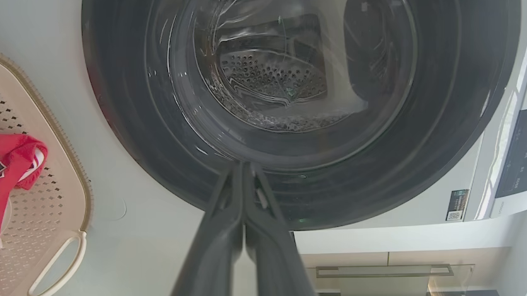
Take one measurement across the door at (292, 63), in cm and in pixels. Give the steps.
Real size ≈ 41.3 cm
Edges: (86, 63), (513, 63)
Size in the image = 513 - 86 = 427 px
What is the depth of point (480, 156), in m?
0.369
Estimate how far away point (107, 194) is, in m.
0.477
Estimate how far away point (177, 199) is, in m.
0.476
